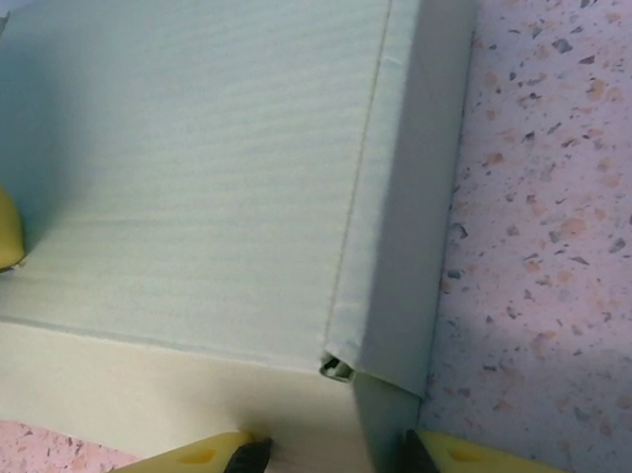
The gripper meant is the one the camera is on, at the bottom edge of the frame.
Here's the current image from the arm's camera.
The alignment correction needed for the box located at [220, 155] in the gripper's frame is 2.2 cm left and 5.2 cm up.
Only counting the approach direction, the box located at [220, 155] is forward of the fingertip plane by 2.8 cm.
